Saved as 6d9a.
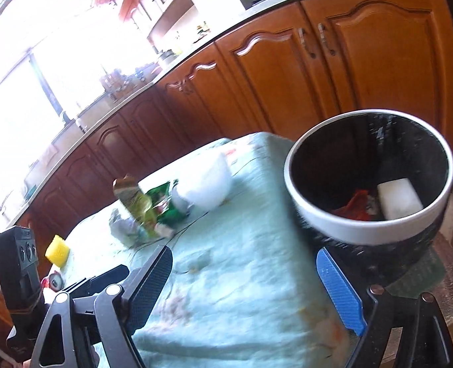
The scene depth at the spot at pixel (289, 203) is 23.7 cm.
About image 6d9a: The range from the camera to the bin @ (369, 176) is 26.1 cm.
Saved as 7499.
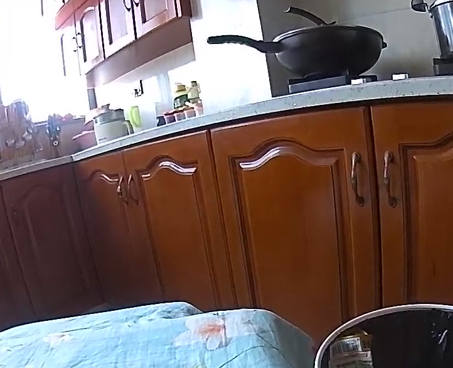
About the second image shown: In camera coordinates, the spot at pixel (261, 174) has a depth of 93.4 cm.
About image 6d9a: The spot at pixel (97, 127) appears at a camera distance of 127.5 cm.
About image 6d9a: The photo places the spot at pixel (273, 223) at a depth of 20.4 cm.
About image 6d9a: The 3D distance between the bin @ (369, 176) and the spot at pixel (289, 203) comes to 15.3 cm.
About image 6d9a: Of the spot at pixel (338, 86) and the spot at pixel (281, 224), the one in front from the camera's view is the spot at pixel (281, 224).
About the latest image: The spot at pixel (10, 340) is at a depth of 48.5 cm.
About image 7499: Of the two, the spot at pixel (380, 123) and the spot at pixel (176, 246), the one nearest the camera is the spot at pixel (380, 123).
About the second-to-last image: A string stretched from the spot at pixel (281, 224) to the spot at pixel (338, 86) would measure 58.3 cm.
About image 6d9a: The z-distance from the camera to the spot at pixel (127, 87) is 157.9 cm.
